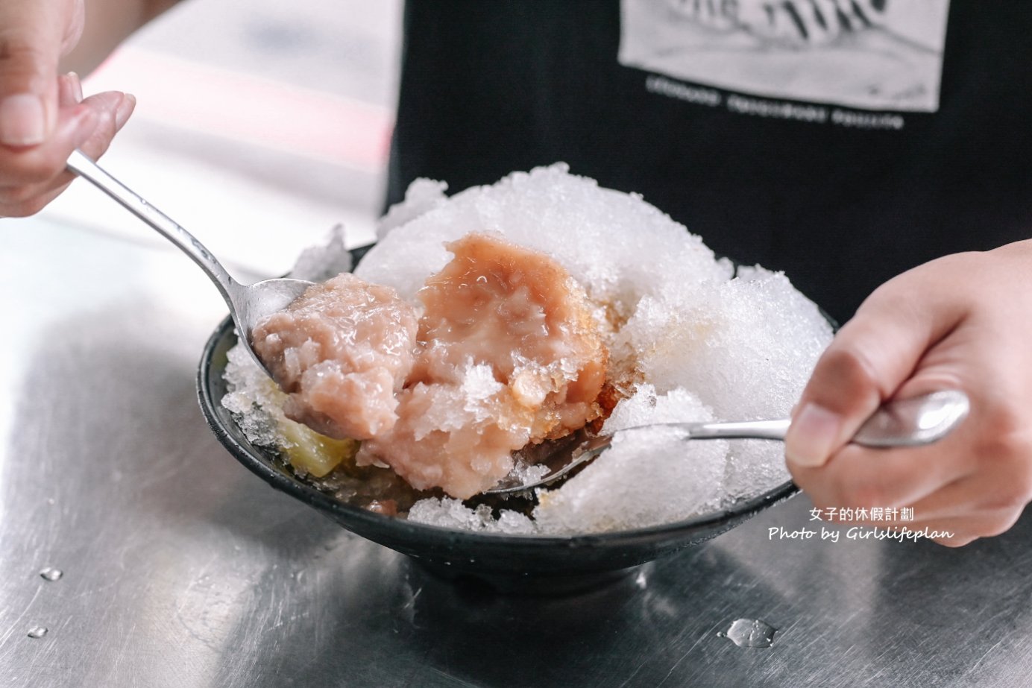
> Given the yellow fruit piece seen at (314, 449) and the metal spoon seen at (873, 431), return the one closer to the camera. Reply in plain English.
Of the yellow fruit piece seen at (314, 449) and the metal spoon seen at (873, 431), the camera is closer to the metal spoon.
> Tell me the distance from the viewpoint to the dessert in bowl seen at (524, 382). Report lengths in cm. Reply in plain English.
The camera is separated from the dessert in bowl seen at (524, 382) by 44.8 cm.
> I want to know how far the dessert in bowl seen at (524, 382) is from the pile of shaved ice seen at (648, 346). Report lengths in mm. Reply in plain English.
In the real scene, the dessert in bowl seen at (524, 382) and the pile of shaved ice seen at (648, 346) are separated by 54 mm, point to point.
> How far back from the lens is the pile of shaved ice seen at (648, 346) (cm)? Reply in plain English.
From where the picture was taken, the pile of shaved ice seen at (648, 346) is about 47.9 cm away.
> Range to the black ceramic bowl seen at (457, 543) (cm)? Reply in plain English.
The range from the camera to the black ceramic bowl seen at (457, 543) is 41.0 cm.
